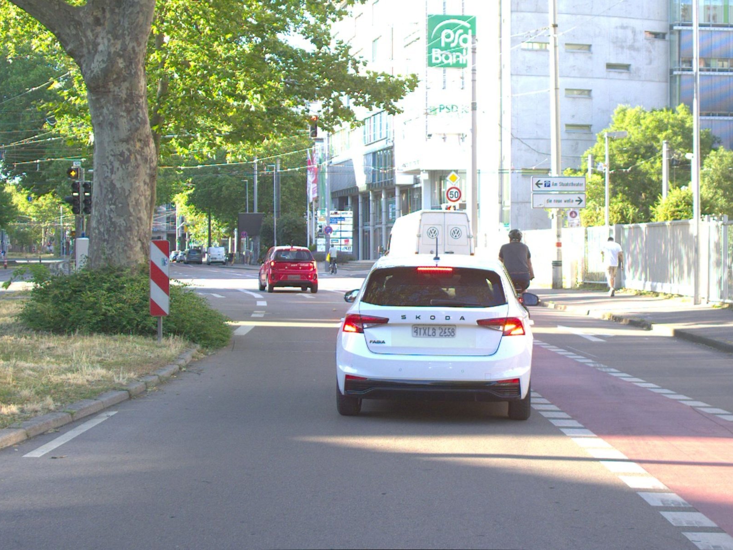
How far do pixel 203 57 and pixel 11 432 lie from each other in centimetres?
1835

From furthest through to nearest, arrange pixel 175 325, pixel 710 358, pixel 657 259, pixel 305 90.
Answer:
1. pixel 657 259
2. pixel 305 90
3. pixel 710 358
4. pixel 175 325

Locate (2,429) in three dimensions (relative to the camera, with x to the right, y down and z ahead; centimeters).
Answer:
(-268, 113, 1158)

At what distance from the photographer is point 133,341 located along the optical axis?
20.7 m

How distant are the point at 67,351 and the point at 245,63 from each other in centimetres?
1197

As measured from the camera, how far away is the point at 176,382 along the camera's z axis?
16.7 m

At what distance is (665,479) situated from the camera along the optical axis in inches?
414

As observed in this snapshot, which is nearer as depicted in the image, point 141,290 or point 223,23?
point 141,290

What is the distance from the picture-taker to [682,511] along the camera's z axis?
30.1ft

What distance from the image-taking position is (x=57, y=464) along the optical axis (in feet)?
34.9

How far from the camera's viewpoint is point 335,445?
11996 mm

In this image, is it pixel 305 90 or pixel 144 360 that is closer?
pixel 144 360

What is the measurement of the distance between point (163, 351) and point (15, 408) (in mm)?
6176

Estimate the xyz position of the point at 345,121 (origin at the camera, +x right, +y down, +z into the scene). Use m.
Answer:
(-0.44, -3.19, 32.84)

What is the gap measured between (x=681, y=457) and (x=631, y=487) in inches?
66.0

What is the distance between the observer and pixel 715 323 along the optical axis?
96.9 feet

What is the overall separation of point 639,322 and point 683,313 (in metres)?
1.62

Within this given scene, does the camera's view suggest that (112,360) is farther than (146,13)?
No

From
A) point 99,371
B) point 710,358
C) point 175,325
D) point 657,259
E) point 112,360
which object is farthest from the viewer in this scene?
point 657,259

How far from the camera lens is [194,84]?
31323 mm

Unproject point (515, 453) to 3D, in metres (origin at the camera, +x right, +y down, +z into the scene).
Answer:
(1.11, 1.32, 11.71)

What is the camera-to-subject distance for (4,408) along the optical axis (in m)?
13.1

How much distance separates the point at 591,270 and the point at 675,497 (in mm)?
43098
